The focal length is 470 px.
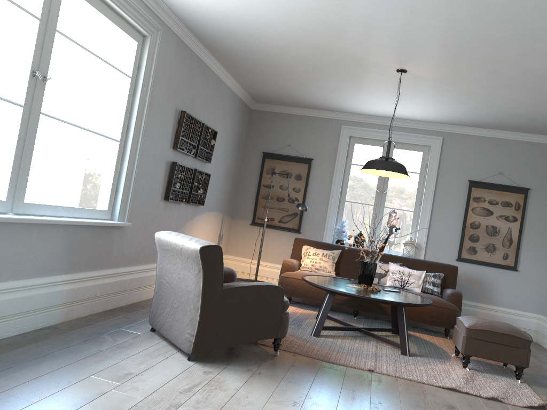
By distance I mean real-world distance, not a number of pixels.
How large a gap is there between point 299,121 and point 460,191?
2541 millimetres

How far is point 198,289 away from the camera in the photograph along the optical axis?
3.15 metres

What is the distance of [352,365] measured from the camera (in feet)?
11.9

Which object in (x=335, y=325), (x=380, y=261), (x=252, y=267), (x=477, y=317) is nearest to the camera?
(x=477, y=317)

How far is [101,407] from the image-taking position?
226 cm

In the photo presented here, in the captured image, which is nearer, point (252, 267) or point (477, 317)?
point (477, 317)

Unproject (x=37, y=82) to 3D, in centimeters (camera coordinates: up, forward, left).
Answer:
(76, 302, 151)

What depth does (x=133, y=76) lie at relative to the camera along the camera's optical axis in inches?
162

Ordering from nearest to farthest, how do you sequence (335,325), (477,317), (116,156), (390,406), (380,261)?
(390,406)
(116,156)
(477,317)
(335,325)
(380,261)

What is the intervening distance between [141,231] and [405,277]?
3.21m

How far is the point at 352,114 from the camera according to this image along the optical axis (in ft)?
22.8

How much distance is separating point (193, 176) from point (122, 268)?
5.04 feet

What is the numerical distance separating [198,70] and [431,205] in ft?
12.1

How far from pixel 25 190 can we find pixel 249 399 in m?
1.94

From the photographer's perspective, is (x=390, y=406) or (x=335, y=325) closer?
(x=390, y=406)

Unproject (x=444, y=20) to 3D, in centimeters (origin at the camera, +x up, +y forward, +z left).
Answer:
(139, 361, -130)

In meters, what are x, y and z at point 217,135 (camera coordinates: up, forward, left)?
(0.87, 6.15, 0.72)

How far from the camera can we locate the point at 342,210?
7.00 m

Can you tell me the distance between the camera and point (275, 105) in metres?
7.21

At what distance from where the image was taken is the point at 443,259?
6611mm

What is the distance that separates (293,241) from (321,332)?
2591mm

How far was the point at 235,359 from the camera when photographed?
11.1 ft

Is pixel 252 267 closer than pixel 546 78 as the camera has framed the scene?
No
